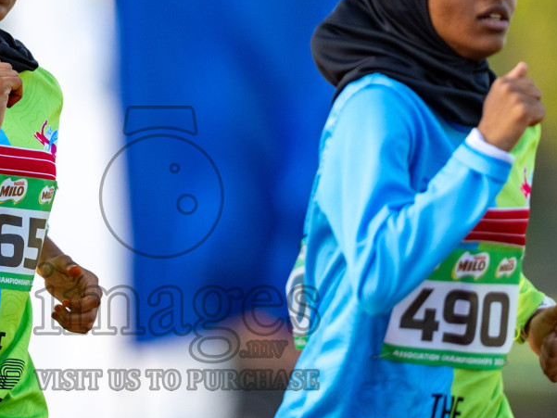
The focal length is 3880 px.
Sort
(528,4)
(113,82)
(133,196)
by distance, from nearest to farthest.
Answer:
(133,196) → (113,82) → (528,4)

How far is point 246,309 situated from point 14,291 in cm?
621

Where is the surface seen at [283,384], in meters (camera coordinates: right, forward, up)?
(0.01, 11.66, -0.53)

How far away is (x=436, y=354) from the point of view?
319 inches

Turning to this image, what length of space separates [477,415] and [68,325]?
1087mm

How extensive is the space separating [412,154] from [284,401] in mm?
654

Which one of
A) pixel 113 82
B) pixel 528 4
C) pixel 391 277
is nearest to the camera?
pixel 391 277

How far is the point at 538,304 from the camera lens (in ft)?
28.4

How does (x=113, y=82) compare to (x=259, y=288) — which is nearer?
(x=259, y=288)

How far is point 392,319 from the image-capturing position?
808cm

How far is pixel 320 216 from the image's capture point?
327 inches

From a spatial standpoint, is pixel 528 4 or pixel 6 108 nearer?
pixel 6 108

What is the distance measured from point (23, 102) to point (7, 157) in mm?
247

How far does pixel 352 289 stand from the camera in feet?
26.2

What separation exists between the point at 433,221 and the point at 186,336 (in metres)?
10.0

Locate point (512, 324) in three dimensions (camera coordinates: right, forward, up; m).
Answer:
(0.49, 8.20, -0.24)

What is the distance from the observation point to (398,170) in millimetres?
7885

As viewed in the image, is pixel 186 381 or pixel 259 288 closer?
pixel 259 288

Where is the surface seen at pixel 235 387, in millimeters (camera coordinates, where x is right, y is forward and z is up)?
(-122, 11129, -513)

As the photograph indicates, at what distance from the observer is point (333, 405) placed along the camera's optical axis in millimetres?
8104

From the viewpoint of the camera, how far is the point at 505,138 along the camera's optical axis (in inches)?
296

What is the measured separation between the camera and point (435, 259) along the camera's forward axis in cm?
751

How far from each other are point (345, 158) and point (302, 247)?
53cm
